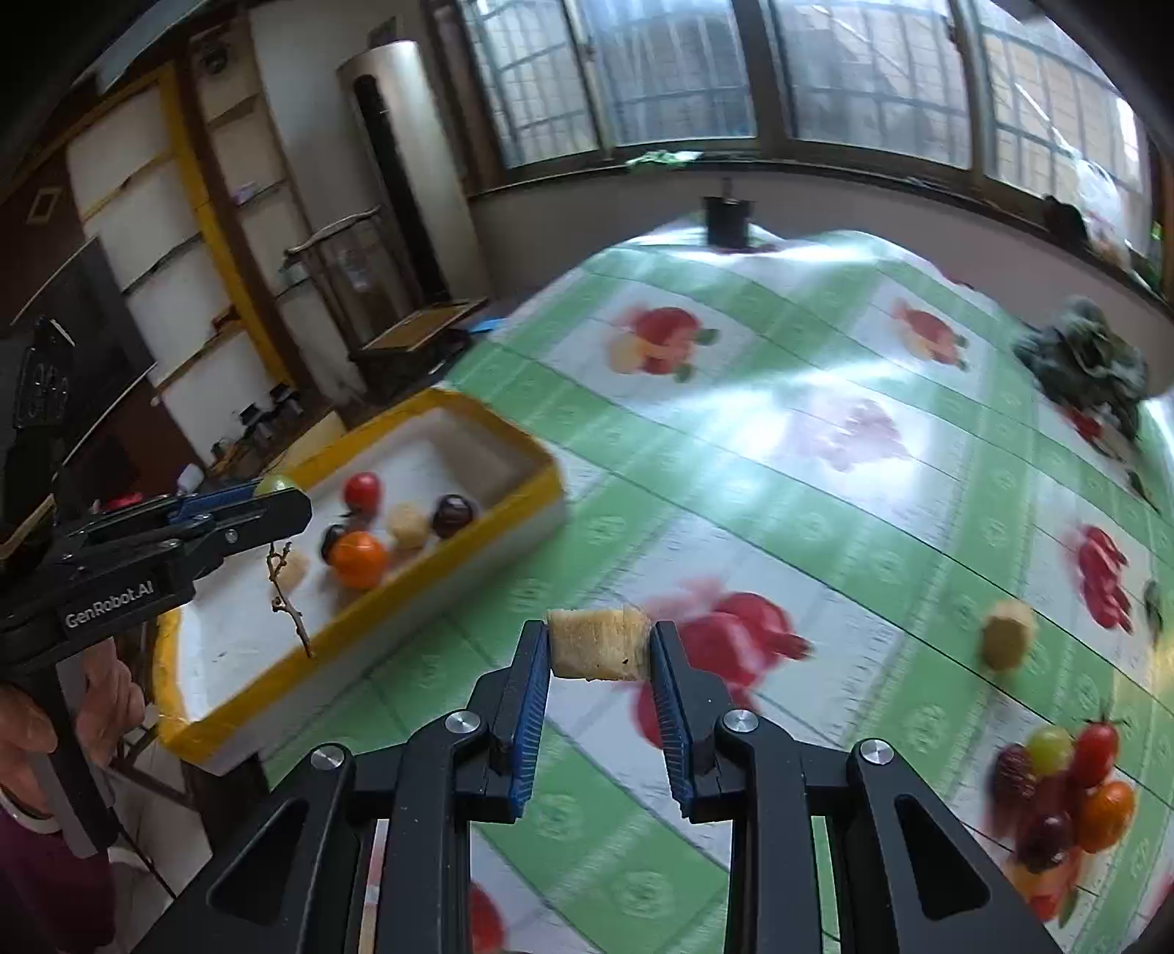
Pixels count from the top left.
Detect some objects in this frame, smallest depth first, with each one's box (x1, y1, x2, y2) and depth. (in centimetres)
1. white yellow box: [152, 389, 566, 774], 22.0 cm
2. orange fruit: [329, 531, 387, 590], 24.2 cm
3. dark red grape: [431, 494, 475, 539], 26.2 cm
4. red cherry tomato: [343, 472, 382, 516], 28.8 cm

